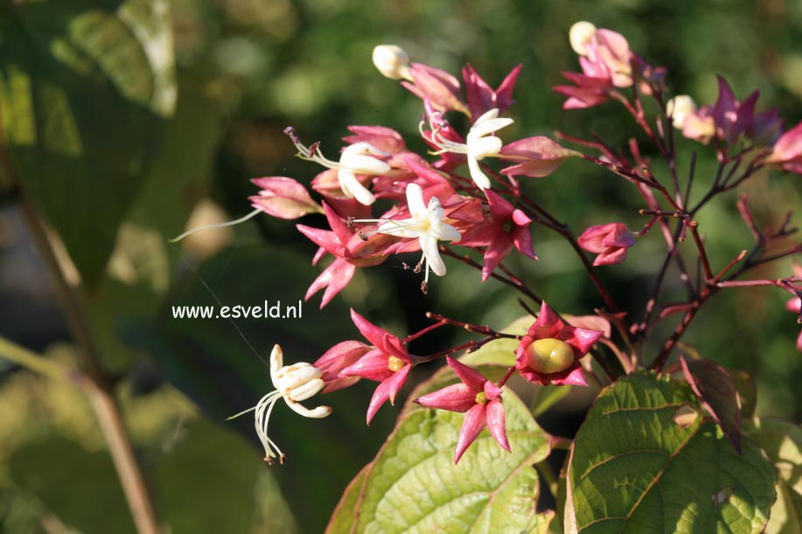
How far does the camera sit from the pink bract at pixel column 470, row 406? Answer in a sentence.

From the lens, the pink bract at pixel column 470, row 406 is about 230 mm away.

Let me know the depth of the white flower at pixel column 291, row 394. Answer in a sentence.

Relative to the camera, the white flower at pixel column 291, row 394 sits at a depth of 234 mm.

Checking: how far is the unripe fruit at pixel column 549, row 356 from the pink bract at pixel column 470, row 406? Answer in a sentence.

Between the unripe fruit at pixel column 549, row 356 and the pink bract at pixel column 470, row 406, the distance is 17 mm.

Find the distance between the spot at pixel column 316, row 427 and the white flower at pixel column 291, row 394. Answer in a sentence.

The spot at pixel column 316, row 427 and the white flower at pixel column 291, row 394 are 129 mm apart.

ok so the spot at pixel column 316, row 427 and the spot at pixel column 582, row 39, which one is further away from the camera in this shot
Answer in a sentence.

Between the spot at pixel column 316, row 427 and the spot at pixel column 582, row 39, the one lying at greater depth is the spot at pixel column 316, row 427.

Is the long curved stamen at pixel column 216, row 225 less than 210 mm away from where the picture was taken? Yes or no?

No

